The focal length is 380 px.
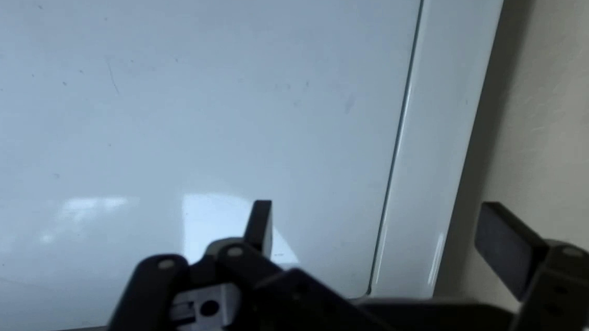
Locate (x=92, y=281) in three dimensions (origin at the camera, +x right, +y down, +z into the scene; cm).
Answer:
(-18.4, 10.7, 35.1)

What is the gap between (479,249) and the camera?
0.15 m

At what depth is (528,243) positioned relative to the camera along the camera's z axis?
12.4 cm

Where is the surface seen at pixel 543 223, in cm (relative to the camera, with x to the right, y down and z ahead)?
(30.0, 7.0, 45.4)

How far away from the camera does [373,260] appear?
17.90 inches

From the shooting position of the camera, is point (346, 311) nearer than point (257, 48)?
Yes

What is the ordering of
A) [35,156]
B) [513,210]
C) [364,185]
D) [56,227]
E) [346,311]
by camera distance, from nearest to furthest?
1. [346,311]
2. [35,156]
3. [56,227]
4. [364,185]
5. [513,210]

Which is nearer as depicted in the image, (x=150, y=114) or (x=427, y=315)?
(x=427, y=315)

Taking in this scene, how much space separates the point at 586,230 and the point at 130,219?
1.537ft

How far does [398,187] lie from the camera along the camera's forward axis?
1.402ft

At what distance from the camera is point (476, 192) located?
1.741ft

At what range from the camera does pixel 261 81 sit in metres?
0.34

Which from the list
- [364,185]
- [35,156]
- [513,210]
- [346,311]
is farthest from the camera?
[513,210]

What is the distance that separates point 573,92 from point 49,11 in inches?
19.40

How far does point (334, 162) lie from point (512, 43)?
0.940 ft

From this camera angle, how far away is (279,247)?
0.40 metres

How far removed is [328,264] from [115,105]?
10.58 inches

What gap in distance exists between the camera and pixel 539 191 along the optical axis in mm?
457

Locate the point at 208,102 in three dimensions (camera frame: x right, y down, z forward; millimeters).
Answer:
(-73, -54, 330)

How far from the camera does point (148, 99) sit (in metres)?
0.32

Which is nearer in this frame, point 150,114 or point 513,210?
point 150,114

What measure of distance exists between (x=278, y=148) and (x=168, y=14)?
14.4 centimetres

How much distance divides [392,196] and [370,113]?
0.344 feet
